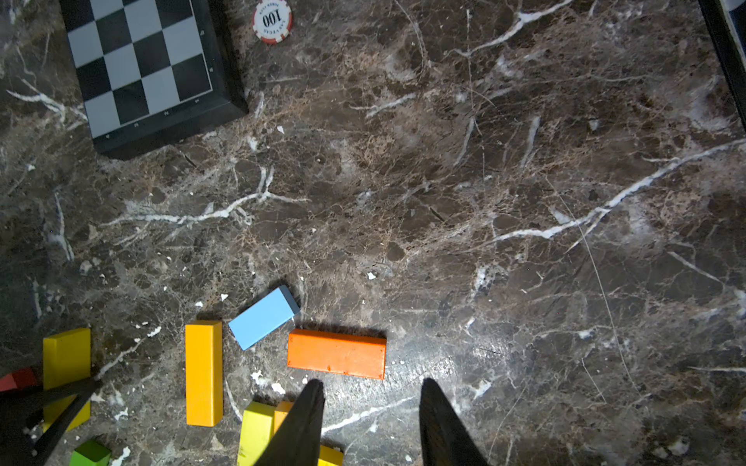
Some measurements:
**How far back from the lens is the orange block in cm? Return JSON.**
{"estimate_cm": 23.0}

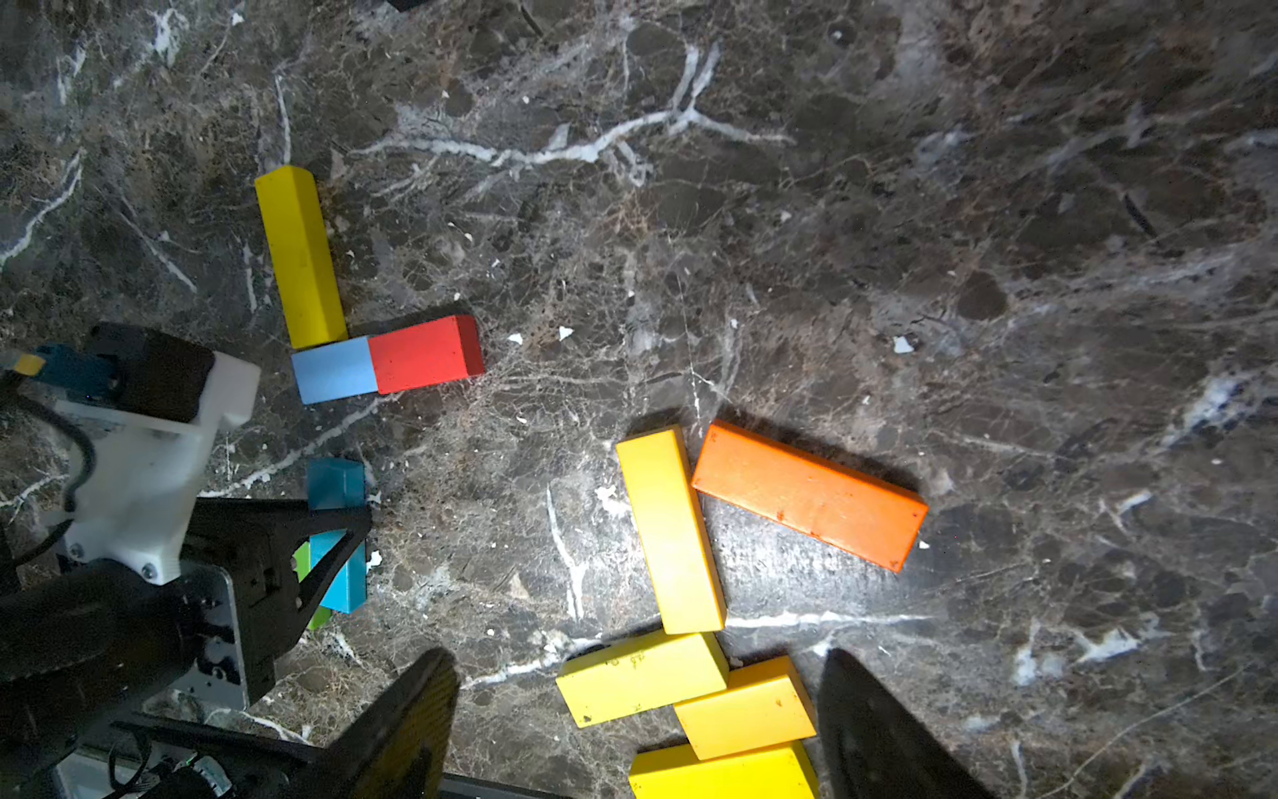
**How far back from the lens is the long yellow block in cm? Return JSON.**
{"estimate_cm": 24.6}

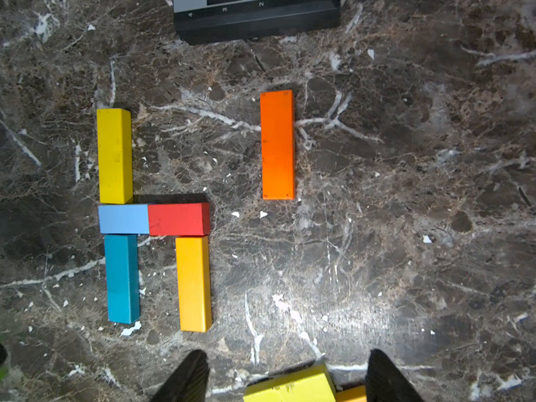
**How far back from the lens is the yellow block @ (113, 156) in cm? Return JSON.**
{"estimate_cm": 26.9}

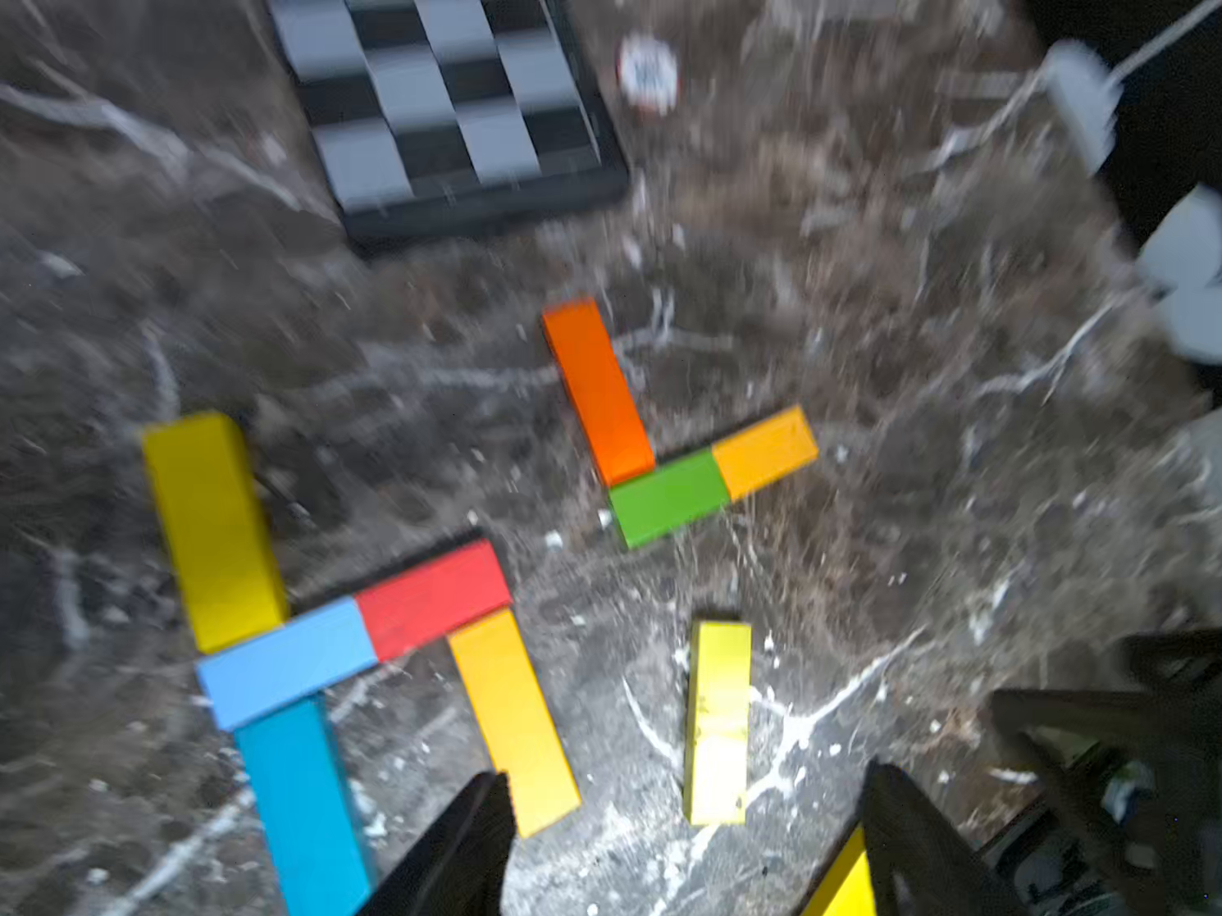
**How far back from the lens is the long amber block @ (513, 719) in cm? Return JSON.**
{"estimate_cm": 25.0}

